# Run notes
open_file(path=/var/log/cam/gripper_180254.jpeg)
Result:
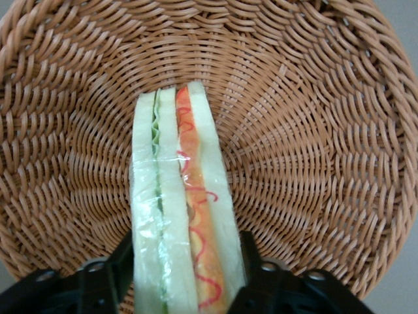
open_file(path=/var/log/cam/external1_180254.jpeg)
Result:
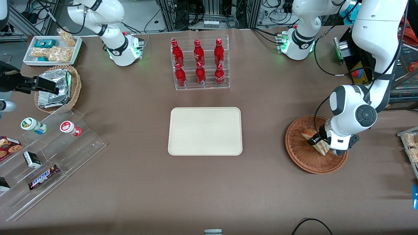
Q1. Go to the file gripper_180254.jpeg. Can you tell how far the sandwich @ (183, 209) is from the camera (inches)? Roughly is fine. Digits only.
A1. 5

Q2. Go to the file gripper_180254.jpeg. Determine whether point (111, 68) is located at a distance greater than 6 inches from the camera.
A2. Yes.

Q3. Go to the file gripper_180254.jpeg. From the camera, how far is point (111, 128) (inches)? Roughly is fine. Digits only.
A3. 8

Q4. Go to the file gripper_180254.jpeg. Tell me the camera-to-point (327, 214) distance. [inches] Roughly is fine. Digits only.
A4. 8

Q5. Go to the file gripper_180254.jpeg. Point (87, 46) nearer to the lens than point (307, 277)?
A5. No.

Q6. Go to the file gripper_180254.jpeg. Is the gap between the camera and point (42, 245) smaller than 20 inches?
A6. Yes.

